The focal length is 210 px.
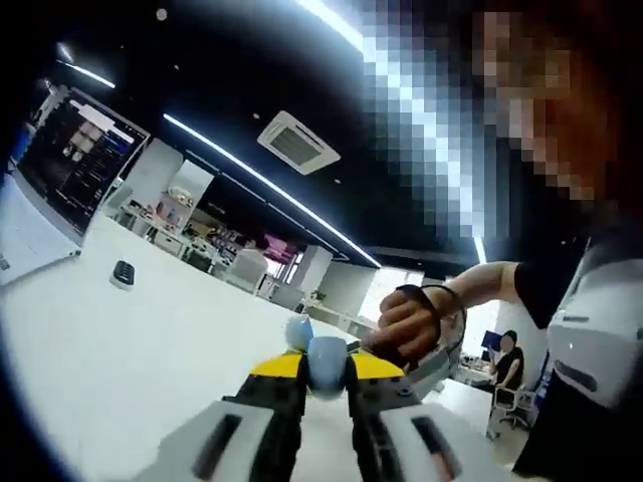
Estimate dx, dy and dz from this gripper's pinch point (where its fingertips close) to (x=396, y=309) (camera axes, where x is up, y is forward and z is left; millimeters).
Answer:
(-17, 116, -88)

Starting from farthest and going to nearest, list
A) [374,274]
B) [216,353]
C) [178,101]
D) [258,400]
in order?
1. [374,274]
2. [178,101]
3. [216,353]
4. [258,400]

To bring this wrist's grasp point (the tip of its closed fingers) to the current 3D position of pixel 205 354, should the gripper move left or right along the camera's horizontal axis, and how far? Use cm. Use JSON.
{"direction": "left", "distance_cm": 16.2}

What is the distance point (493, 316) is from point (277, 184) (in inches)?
207.79

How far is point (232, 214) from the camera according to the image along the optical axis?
5.808 meters

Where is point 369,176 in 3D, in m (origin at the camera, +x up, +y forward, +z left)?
(1.067, 2.718, -0.596)

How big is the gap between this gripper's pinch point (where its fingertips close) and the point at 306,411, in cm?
17.3

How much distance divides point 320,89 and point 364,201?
2.037m

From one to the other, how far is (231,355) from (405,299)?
267 mm

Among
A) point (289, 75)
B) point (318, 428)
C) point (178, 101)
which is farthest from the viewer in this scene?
point (178, 101)

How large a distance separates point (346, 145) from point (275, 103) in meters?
0.994

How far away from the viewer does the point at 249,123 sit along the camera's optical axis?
2.382m

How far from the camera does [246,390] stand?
0.213ft

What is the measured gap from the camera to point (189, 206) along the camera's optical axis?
10.436 feet

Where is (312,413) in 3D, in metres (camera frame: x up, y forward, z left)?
(-0.202, 0.212, 0.016)

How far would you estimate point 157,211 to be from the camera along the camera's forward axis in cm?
274.1

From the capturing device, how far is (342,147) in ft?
7.752

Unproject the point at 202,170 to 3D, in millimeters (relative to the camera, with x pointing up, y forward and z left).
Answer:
(1611, 3326, 2364)

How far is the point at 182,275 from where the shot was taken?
23.78 inches

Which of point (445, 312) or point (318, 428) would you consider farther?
point (445, 312)

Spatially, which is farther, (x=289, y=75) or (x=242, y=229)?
(x=242, y=229)

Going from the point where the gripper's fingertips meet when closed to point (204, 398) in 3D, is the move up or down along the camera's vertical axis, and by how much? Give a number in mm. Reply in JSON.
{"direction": "down", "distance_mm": 90}

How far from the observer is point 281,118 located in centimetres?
199.5

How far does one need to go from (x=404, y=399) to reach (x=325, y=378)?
46 mm

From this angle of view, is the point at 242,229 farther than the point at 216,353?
Yes

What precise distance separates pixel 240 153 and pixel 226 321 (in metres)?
3.636

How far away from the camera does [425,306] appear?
239mm
